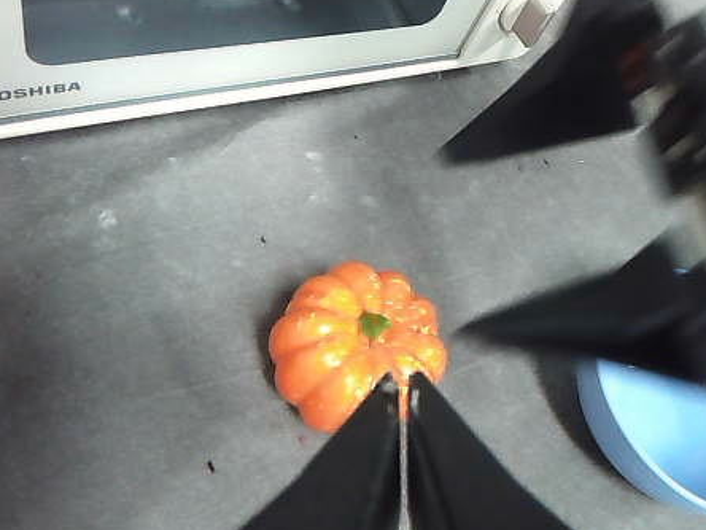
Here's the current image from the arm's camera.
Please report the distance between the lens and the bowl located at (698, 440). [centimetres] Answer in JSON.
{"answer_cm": 41.3}
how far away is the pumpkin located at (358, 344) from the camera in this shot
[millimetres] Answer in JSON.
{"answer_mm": 339}
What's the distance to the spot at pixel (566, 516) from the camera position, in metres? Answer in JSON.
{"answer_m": 0.380}
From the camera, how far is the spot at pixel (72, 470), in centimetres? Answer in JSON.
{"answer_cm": 32.1}
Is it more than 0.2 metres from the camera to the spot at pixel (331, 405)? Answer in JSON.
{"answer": true}
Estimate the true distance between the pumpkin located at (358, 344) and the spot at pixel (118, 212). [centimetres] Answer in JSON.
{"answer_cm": 14.5}
